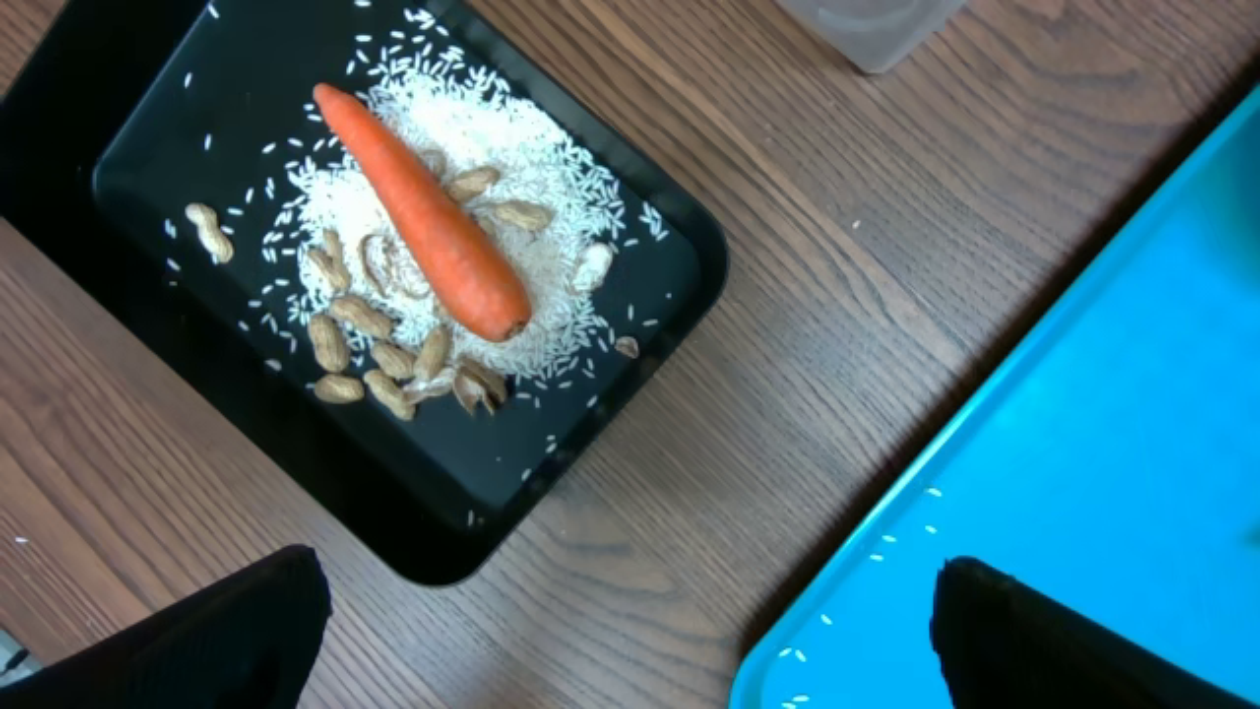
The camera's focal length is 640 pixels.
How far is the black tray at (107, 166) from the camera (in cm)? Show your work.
Physical size ≈ 18.9 cm
Opposite edges: (189, 378), (499, 35)
Apparent size = √((499 - 189)² + (378 - 35)²) = 462 px
Distance = focal length × physical size / apparent size = 640 × 18.9 / 462 = 26.2 cm
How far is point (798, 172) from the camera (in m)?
0.261
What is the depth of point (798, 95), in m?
0.259
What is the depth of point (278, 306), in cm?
28.4
